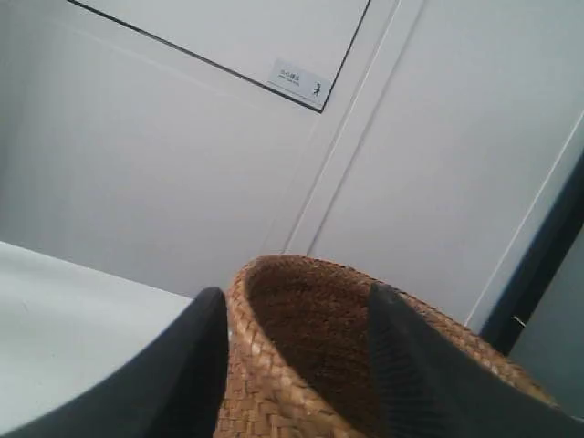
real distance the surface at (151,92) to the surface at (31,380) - 73.2 centimetres
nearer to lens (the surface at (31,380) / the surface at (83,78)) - The surface at (31,380)
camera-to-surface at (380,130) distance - 111.3 centimetres
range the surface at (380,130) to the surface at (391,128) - 3.0 centimetres
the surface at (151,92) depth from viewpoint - 105.1 centimetres
